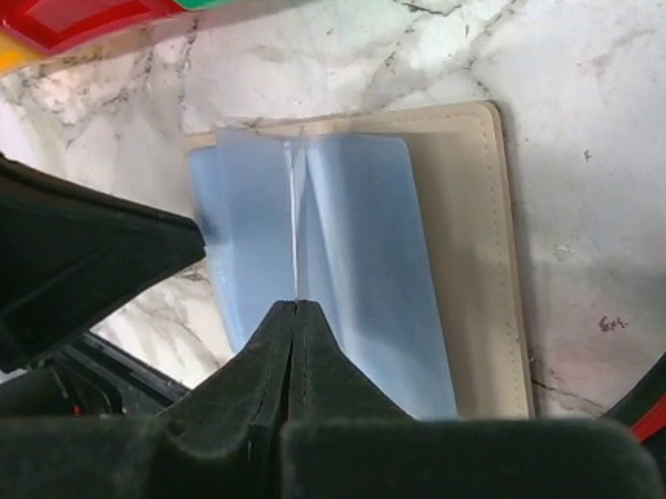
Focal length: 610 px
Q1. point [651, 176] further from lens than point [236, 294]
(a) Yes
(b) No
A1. (b) No

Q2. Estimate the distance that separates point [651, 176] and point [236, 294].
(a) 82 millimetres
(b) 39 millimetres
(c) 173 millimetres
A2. (c) 173 millimetres

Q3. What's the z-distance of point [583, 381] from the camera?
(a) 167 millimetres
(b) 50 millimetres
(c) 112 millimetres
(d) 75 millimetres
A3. (a) 167 millimetres

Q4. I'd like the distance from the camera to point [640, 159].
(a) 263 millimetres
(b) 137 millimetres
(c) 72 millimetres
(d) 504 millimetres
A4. (b) 137 millimetres

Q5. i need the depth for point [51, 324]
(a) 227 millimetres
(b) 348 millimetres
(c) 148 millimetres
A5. (a) 227 millimetres

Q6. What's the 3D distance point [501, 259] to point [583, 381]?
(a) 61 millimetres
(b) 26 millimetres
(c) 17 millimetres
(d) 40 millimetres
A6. (d) 40 millimetres

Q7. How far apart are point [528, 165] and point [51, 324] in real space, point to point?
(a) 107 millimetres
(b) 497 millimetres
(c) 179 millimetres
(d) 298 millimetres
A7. (c) 179 millimetres

